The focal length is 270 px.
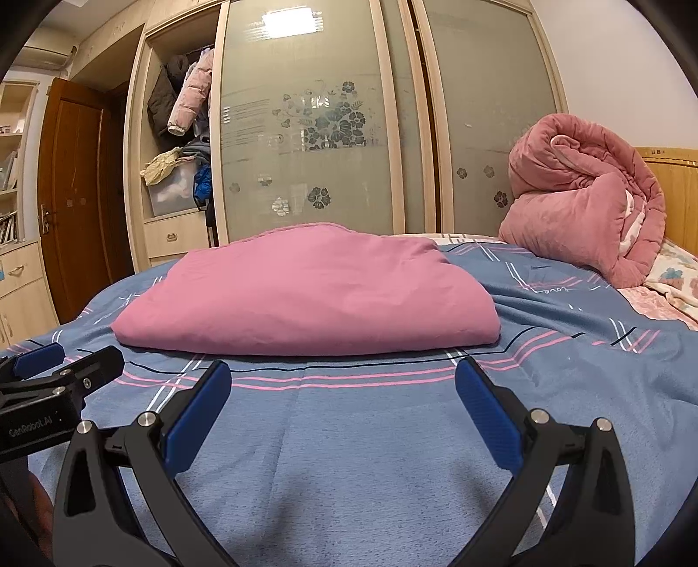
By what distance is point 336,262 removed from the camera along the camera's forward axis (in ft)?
1.22

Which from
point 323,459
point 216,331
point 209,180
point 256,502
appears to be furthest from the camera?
point 209,180

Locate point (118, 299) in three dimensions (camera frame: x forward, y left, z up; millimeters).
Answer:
(480, 551, -39)

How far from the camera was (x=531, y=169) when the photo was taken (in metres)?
0.66

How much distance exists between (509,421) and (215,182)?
49.56 inches

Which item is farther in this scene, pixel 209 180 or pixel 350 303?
pixel 209 180

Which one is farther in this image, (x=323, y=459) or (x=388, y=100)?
(x=388, y=100)

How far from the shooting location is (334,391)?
236 millimetres

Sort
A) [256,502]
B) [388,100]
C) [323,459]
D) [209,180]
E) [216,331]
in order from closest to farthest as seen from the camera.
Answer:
[256,502] < [323,459] < [216,331] < [388,100] < [209,180]

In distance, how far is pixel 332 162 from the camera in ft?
3.39

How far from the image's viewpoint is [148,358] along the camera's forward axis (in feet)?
0.91

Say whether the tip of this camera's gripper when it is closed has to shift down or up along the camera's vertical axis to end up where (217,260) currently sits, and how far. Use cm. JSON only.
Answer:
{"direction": "up", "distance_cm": 7.7}

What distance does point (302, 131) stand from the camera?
0.99 meters

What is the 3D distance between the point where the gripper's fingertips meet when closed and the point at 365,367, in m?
0.15

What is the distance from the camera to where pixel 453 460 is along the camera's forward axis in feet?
0.47

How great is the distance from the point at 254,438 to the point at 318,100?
1183mm

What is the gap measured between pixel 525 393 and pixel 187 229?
4.645 feet

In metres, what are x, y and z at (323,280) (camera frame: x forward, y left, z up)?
(0.327, 0.027, 0.005)

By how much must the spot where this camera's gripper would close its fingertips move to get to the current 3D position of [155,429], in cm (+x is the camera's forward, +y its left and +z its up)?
(-7.1, 5.9, -0.8)

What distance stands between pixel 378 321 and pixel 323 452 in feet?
0.49

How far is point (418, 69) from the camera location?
899mm

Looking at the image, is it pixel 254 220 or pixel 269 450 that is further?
pixel 254 220

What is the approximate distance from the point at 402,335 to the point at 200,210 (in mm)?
1217

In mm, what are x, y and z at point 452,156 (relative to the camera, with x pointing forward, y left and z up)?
(1009, -466, 552)

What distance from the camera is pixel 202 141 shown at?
108.1 centimetres

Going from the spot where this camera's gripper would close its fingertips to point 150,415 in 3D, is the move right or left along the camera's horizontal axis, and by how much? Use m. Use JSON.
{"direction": "left", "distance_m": 0.064}

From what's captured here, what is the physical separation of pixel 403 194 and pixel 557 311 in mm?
896
